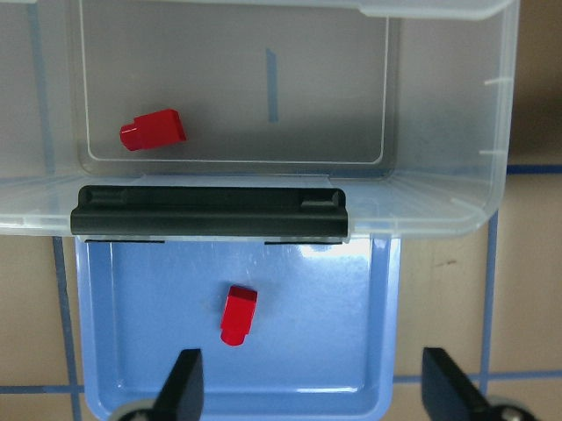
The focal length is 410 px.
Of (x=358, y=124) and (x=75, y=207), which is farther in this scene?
(x=358, y=124)

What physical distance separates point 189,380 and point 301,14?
37.6cm

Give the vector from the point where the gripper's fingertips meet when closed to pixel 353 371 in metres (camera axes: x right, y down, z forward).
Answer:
(0.066, 0.125, 0.301)

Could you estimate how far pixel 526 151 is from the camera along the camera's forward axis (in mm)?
430

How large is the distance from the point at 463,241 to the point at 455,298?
0.214 feet

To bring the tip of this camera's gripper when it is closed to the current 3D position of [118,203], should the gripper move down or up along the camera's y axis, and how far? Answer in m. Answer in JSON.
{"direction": "up", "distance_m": 0.063}

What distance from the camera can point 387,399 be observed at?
1.452ft

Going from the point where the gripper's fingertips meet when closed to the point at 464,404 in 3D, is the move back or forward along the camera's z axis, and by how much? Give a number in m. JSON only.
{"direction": "back", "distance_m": 0.047}

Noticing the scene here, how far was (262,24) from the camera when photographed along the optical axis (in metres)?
0.41

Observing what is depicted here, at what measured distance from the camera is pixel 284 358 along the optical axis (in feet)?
1.50

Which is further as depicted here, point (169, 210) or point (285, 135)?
point (285, 135)

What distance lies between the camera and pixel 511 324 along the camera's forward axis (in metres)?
0.46

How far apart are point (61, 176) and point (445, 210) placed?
1.208 feet

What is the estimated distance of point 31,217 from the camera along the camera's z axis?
26.5 cm

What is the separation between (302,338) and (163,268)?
0.17 metres

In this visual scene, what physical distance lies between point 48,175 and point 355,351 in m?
0.38

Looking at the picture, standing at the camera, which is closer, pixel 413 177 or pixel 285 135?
pixel 413 177

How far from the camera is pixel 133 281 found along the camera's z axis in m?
0.44

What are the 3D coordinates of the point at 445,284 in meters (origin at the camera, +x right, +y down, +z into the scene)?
(0.178, 0.083, 0.450)

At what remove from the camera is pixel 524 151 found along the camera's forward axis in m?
0.43

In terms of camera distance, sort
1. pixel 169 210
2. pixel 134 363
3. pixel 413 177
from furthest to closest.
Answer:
pixel 134 363
pixel 413 177
pixel 169 210

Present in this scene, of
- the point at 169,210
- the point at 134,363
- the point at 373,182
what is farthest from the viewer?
the point at 134,363

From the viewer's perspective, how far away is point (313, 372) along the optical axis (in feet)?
1.51

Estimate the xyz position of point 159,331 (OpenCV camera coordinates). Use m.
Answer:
(-0.139, 0.135, 0.450)

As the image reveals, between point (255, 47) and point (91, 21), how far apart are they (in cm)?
16.4

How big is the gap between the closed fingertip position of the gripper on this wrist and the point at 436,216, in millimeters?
154

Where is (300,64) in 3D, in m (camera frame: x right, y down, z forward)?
(0.016, -0.148, 0.412)
